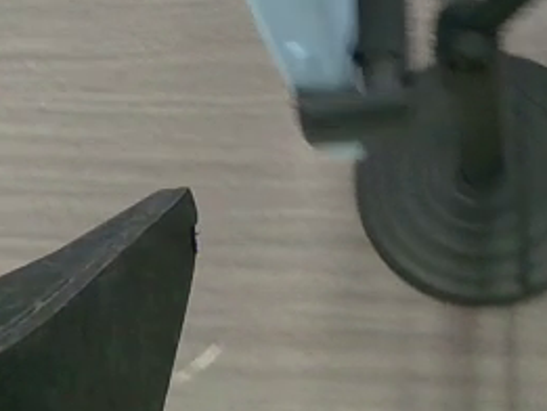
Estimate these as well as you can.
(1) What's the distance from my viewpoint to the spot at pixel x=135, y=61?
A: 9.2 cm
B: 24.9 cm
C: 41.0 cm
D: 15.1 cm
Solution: C: 41.0 cm
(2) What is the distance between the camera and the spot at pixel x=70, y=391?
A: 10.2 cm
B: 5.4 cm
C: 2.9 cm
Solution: A: 10.2 cm
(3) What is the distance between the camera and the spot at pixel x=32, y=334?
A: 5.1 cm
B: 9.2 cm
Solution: B: 9.2 cm
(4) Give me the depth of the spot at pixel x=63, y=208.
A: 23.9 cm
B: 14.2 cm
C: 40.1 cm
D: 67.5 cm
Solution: C: 40.1 cm
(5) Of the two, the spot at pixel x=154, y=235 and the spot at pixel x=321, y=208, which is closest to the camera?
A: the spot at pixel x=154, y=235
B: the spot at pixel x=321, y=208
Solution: A: the spot at pixel x=154, y=235
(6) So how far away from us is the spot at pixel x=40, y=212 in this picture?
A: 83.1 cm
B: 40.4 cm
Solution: B: 40.4 cm
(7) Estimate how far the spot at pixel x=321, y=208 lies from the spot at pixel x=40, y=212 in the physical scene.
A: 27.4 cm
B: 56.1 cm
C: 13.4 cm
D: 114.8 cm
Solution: C: 13.4 cm
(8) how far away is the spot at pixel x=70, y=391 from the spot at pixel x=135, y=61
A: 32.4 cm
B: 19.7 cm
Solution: A: 32.4 cm
